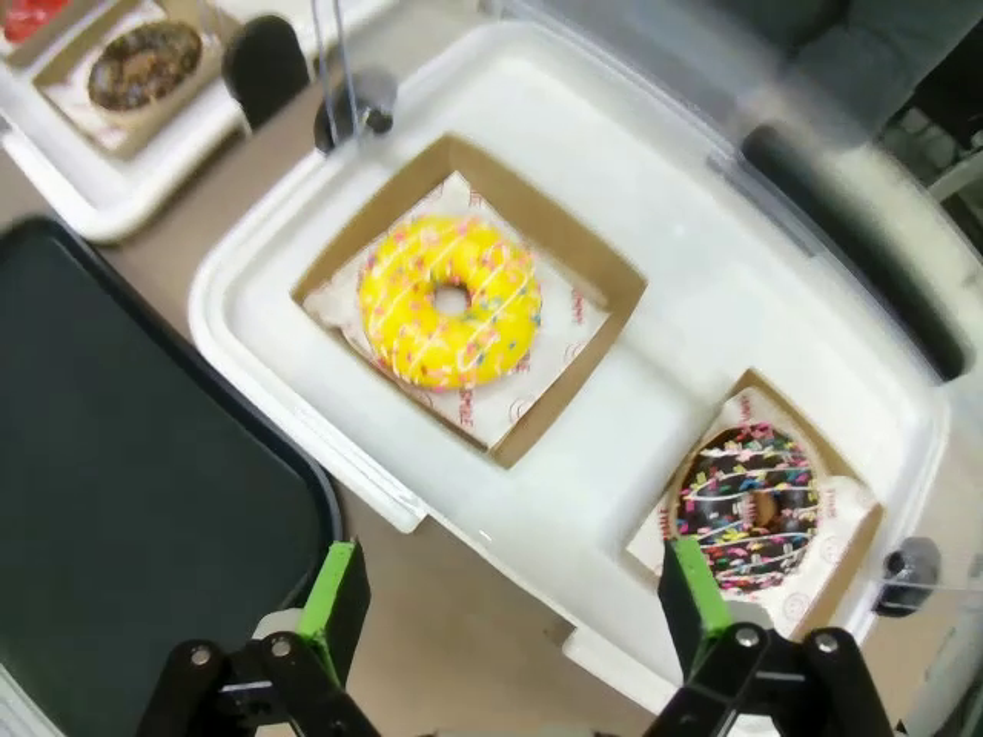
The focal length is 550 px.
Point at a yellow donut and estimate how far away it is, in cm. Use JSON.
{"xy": [432, 349], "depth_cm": 26.0}
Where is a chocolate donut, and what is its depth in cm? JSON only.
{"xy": [139, 69], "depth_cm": 28.2}
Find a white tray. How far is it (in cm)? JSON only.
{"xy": [599, 138], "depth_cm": 34.2}
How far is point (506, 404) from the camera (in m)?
0.29
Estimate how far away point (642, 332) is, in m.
0.32
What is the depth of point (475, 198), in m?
0.31
